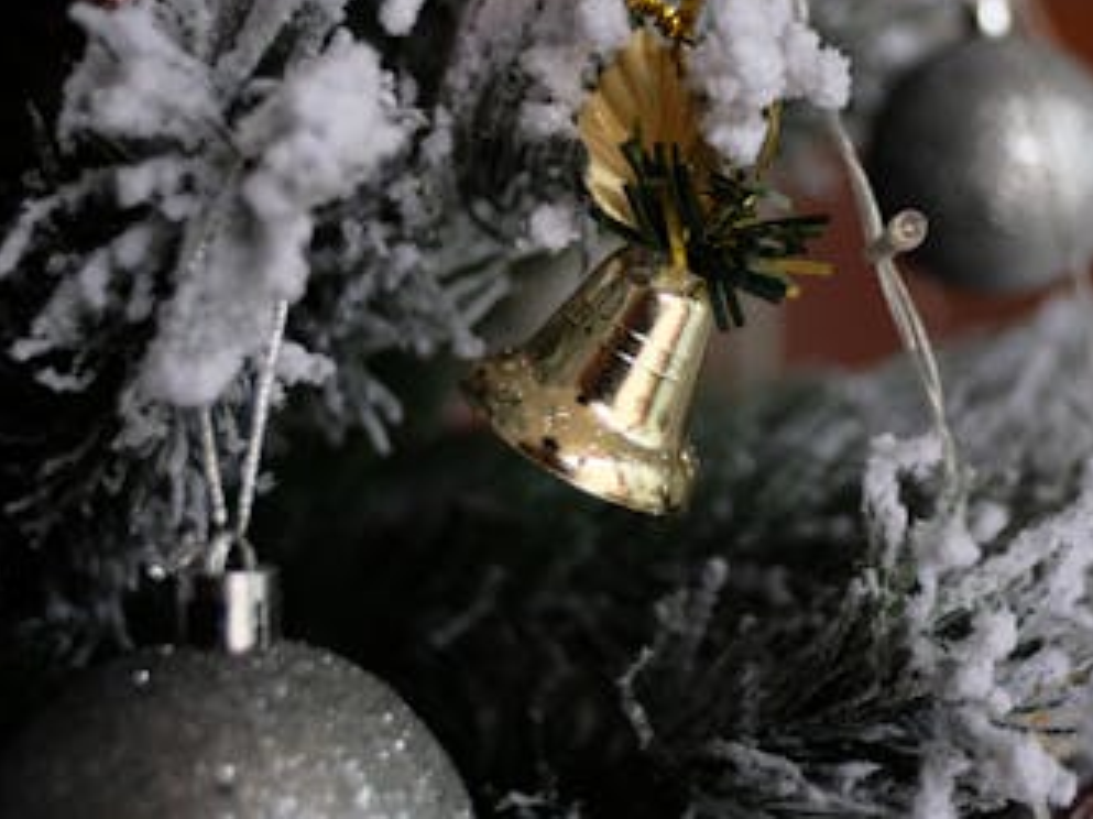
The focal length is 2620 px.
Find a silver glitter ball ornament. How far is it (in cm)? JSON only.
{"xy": [226, 744], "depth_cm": 32.3}
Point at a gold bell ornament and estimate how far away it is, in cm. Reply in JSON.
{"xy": [642, 288], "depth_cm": 37.1}
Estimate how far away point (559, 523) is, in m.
0.483
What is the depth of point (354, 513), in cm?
50.7
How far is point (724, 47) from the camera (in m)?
0.345
